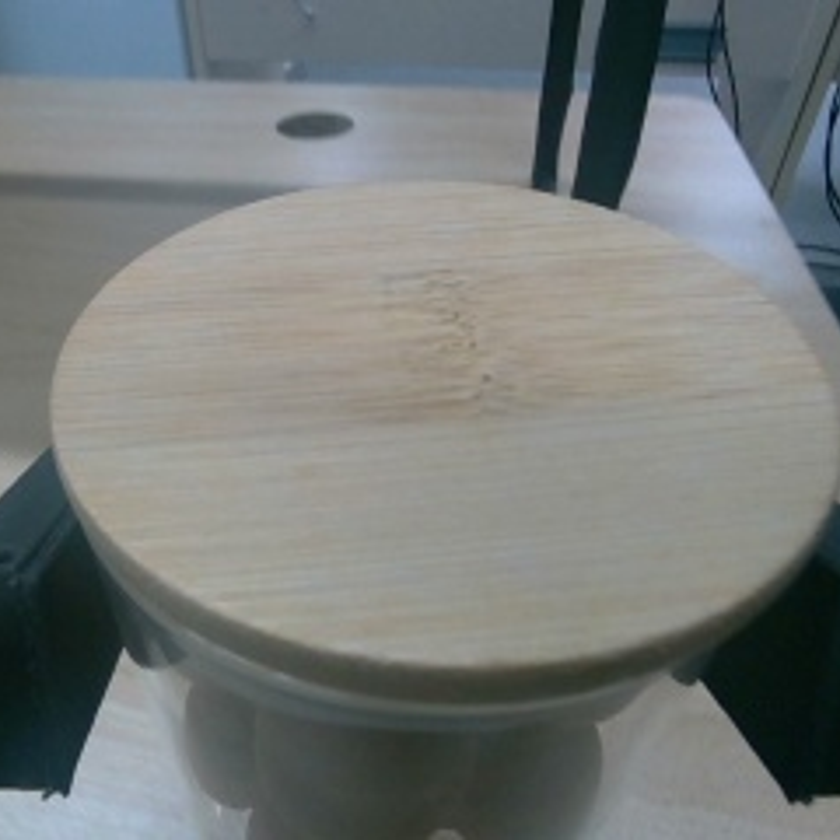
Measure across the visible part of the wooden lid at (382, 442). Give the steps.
Actual size ≈ 6.8 cm
Opposite edges: (57, 442), (838, 442)
Size in pixels = 838 − 57 = 781 px
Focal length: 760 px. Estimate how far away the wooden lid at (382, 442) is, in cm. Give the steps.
Distance from the camera = focal length × actual size ÷ size in pixels = 760 × 6.8 ÷ 781 = 6.6 cm
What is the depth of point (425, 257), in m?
0.089
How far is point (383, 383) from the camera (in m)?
0.072
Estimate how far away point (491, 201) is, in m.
0.102
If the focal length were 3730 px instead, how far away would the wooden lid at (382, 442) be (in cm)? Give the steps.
Distance from the camera = focal length × actual size ÷ size in pixels = 3730 × 6.8 ÷ 781 = 32.5 cm
